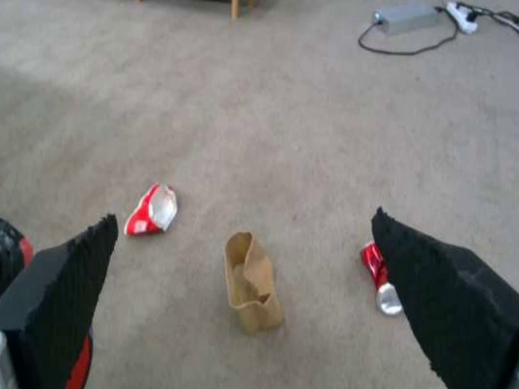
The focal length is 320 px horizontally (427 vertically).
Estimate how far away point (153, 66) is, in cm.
141.5
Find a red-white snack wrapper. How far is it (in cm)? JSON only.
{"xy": [155, 213], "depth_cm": 81.3}
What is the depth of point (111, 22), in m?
1.800
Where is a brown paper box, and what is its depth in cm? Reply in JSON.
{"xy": [249, 271], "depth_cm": 68.2}
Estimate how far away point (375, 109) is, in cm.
108.1
